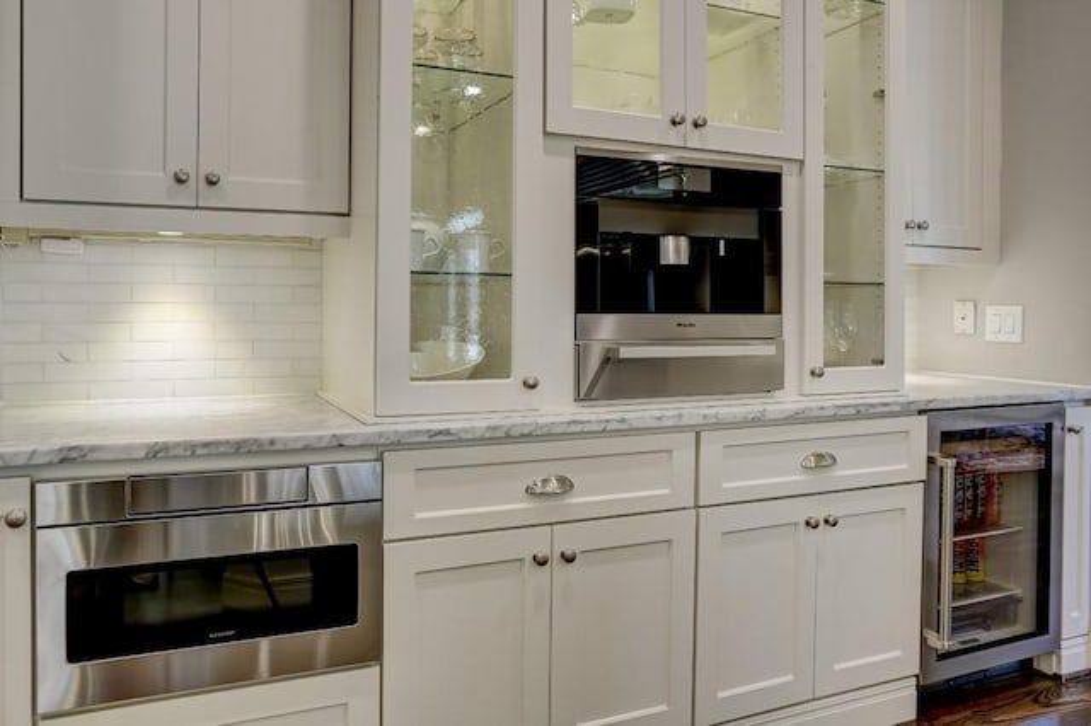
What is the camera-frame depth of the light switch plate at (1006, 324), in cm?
296.3
